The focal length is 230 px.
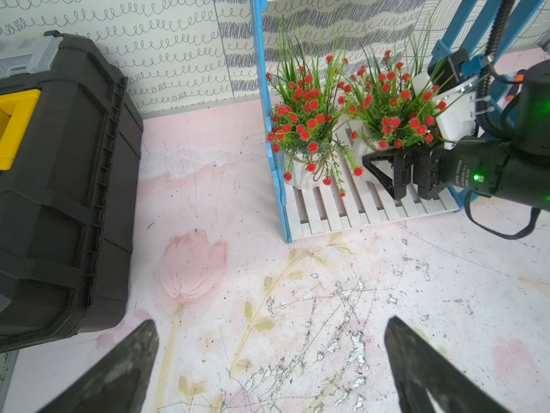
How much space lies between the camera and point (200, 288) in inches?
13.67

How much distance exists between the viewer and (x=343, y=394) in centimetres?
28.5

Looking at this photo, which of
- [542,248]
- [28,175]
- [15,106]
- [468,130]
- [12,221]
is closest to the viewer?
[12,221]

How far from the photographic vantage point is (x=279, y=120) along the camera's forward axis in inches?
10.50

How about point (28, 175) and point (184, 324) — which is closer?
point (28, 175)

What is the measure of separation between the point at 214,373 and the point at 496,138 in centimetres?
41.5

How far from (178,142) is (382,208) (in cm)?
40.9

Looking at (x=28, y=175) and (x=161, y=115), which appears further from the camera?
(x=161, y=115)

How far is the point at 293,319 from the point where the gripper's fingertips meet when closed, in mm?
249

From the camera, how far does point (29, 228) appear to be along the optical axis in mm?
216

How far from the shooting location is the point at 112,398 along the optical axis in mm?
71

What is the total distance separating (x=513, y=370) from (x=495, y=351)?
2.3cm

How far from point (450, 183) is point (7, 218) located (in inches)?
18.46

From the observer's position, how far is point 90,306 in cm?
25.2

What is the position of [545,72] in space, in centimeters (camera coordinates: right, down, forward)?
(21.9, -10.1, 18.7)

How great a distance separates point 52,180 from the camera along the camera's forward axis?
247 millimetres

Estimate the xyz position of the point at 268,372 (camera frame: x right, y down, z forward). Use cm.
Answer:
(-0.9, 19.7, 29.8)

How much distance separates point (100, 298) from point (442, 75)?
1.494 feet

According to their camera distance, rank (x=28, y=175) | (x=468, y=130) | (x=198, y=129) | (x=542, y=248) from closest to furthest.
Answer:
1. (x=28, y=175)
2. (x=468, y=130)
3. (x=542, y=248)
4. (x=198, y=129)

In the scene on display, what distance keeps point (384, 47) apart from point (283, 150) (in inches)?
17.26

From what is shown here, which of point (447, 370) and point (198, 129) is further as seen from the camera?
point (198, 129)

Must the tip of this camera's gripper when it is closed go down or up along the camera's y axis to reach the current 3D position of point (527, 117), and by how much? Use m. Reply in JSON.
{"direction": "up", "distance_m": 0.119}

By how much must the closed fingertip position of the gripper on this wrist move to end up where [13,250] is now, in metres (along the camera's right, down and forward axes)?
(-0.231, -0.012, 0.107)

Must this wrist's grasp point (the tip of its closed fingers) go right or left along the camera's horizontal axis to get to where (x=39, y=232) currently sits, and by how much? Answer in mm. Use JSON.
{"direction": "left", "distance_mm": 230}

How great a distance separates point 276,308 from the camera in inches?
13.02

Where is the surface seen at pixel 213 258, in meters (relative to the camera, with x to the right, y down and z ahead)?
(-0.097, 0.076, 0.367)

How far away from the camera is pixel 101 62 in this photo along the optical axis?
1.184 ft
